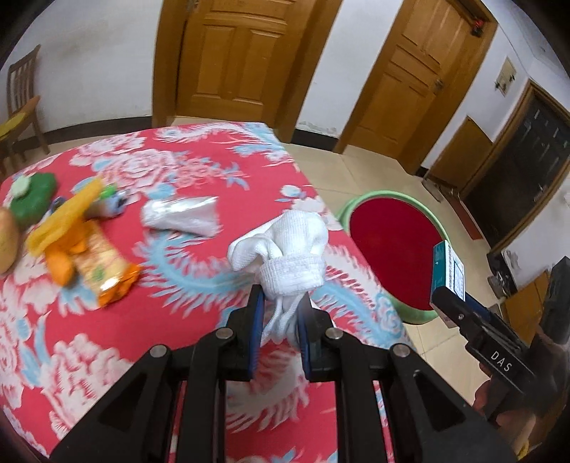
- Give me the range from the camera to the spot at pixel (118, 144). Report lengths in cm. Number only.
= 25.0
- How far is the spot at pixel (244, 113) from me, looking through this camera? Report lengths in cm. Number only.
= 143.3
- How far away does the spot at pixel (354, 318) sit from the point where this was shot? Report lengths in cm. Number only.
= 18.5
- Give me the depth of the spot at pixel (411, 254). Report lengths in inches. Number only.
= 16.7
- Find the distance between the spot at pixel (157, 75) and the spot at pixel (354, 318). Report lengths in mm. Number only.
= 1493
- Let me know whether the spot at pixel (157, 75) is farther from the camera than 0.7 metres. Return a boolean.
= true
